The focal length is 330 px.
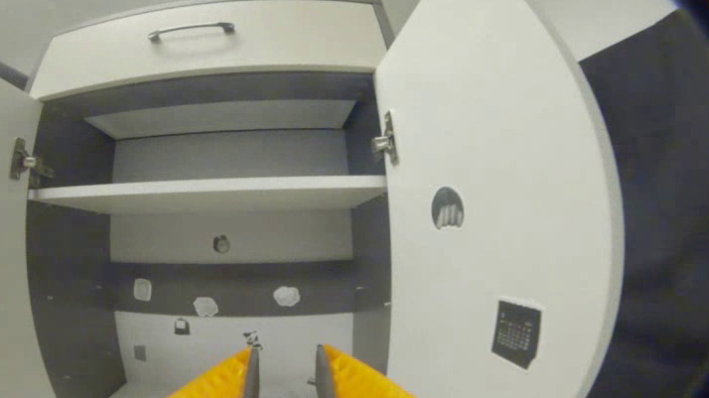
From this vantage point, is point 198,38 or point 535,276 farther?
point 198,38

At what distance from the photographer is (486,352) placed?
0.567 feet

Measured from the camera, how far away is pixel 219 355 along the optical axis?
528 mm

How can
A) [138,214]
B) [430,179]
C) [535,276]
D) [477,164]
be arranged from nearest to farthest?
1. [535,276]
2. [477,164]
3. [430,179]
4. [138,214]

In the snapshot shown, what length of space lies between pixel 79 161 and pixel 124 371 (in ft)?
1.709

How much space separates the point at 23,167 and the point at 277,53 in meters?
0.368

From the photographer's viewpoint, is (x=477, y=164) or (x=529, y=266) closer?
(x=529, y=266)

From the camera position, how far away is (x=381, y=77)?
353mm

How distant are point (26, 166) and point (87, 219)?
218 mm

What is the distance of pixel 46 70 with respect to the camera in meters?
0.255

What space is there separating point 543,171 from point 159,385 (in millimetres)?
761

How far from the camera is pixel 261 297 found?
571 millimetres

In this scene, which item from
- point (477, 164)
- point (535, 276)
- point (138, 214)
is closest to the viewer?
point (535, 276)

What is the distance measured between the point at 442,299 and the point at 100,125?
599mm

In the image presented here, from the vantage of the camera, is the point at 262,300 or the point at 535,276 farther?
the point at 262,300

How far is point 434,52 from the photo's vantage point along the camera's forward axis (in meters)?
0.232

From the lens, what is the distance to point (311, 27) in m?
0.362

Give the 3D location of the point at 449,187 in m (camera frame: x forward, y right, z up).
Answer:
(0.236, 0.073, 0.011)

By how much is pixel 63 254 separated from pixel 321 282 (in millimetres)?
477

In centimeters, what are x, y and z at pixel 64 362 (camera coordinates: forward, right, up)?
(26.9, -42.5, -28.9)

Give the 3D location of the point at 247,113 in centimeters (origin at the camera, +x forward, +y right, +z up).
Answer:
(48.5, -16.8, 16.2)

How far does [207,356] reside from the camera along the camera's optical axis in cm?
52.0

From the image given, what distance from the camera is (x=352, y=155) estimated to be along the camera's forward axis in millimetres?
584
